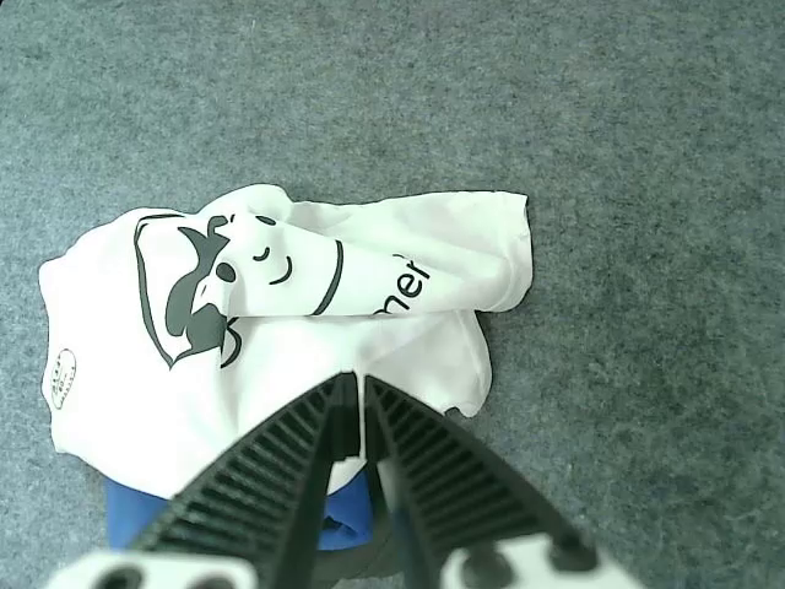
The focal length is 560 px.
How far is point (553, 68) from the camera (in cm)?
33.3
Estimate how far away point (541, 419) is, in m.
0.295
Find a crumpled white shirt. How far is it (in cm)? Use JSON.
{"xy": [245, 319], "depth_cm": 25.6}
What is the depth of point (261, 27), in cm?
36.6
